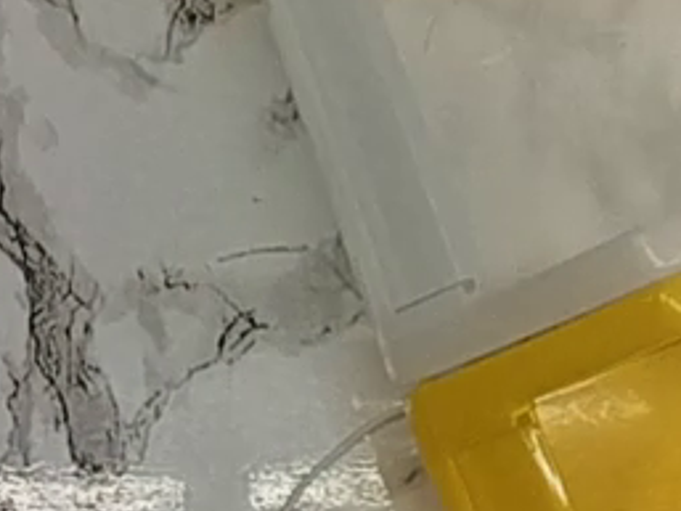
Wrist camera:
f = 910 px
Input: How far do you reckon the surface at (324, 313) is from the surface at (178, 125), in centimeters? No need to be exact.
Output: ~6 centimeters.
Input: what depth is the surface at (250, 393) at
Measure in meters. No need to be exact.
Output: ~0.22 meters.
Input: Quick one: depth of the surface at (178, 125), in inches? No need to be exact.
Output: ~9 inches.
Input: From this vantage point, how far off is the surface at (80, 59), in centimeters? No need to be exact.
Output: ~24 centimeters.
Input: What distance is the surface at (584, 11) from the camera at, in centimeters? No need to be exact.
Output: ~26 centimeters.
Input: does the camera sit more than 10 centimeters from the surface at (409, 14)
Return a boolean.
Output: True
